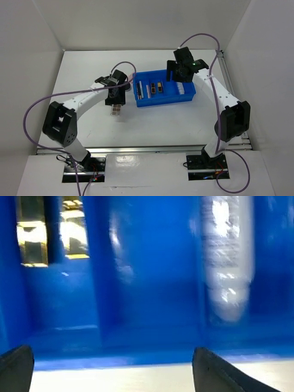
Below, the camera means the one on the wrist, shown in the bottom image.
Side offset from my fingertips to the white tube at 225,210?
[A] left: 8cm
[B] right: 8cm
Answer: B
How much does the wrist need to advance for the fingertips to be even with the white tube at 225,210?
[A] 10cm
[B] 27cm
[C] 14cm
[D] 19cm
Answer: C
